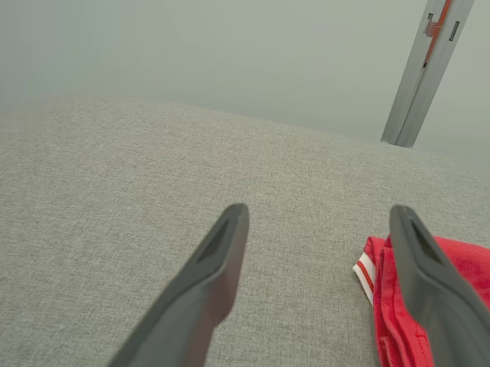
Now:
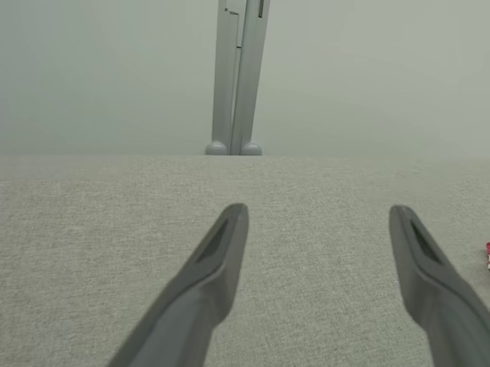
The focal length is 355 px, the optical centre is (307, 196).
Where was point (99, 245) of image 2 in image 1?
[352, 186]
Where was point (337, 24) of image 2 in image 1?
out of view
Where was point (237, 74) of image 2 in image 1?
[417, 87]
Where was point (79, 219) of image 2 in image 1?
[335, 168]
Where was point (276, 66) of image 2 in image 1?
[453, 85]
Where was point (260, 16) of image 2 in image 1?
[451, 40]
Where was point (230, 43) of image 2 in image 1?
[418, 60]
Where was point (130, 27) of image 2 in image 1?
[343, 40]
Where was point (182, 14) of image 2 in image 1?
[386, 34]
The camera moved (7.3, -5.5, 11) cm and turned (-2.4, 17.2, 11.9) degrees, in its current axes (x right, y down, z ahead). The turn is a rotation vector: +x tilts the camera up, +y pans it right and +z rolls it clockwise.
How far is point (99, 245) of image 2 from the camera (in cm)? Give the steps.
Same point in image 1: (352, 186)
Lens distortion: small
Without the rotation = (352, 186) rotated by (2.4, -17.2, -11.9) degrees = (241, 173)
Disparity in x = 241 - 99 = 142 px
Pixels from centre = 241 - 307 = -66 px
Depth = (focal length * move right - pixels from centre * move ahead) / disparity = (355 * 7.3 - (-66) * 11) / 142 = (2591.5 - (-726)) / 142 = 3317.5 / 142 = 23.4 cm
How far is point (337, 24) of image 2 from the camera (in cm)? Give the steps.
Same point in image 1: out of view, so can't triangulate
Depth: about 62.3 cm
